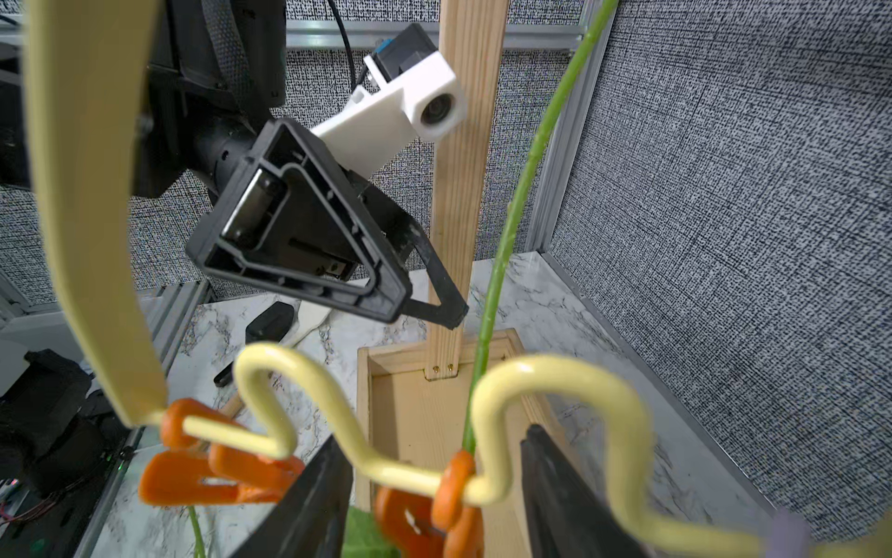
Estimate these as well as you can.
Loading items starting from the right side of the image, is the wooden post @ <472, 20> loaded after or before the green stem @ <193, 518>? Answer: before
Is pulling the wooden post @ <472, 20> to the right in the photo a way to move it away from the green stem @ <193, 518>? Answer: yes
